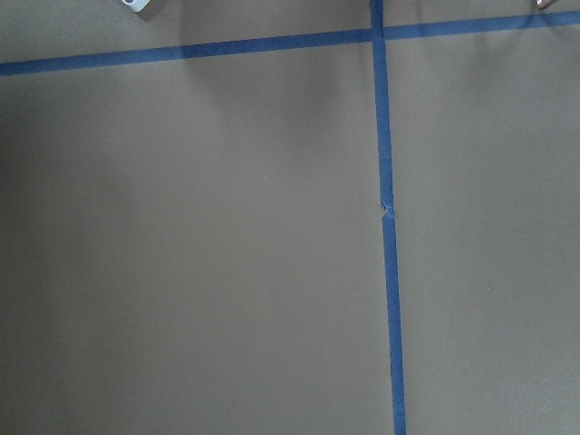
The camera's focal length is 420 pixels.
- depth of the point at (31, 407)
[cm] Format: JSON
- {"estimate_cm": 36}
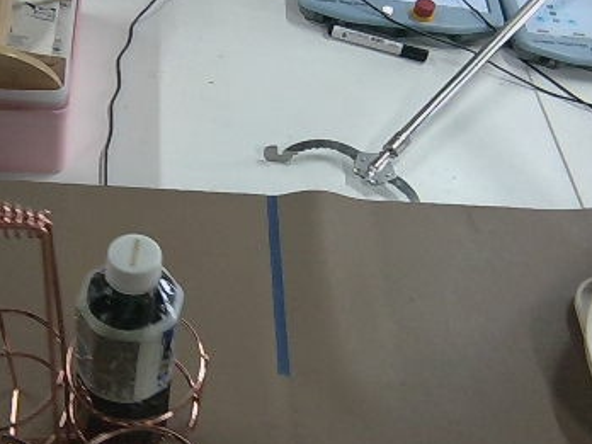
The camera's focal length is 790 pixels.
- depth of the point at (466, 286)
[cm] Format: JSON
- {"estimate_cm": 73}
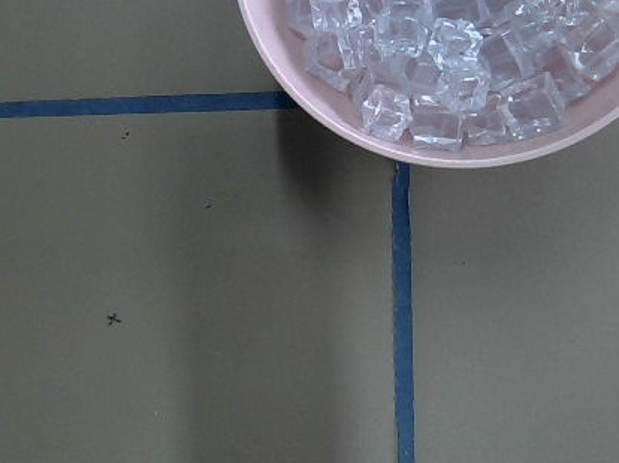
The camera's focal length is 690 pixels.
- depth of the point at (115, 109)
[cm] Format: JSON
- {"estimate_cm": 41}
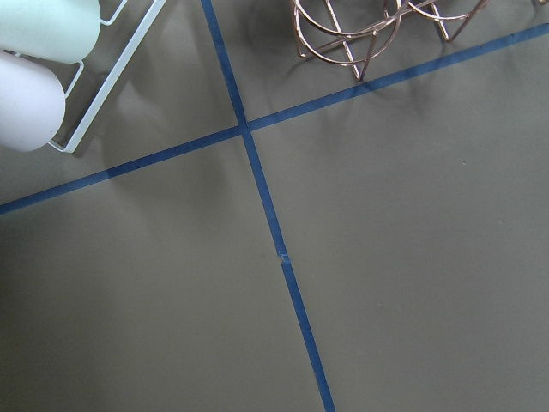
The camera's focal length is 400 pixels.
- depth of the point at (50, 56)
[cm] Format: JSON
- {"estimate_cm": 31}
